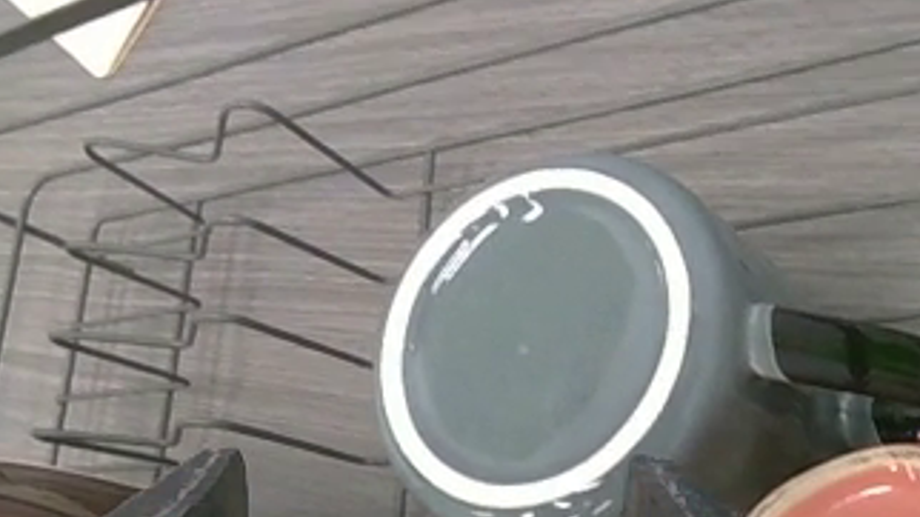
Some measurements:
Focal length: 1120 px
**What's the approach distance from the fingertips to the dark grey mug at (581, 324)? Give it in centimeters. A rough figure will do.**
6

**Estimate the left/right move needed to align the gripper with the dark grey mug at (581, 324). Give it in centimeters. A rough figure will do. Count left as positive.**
-3

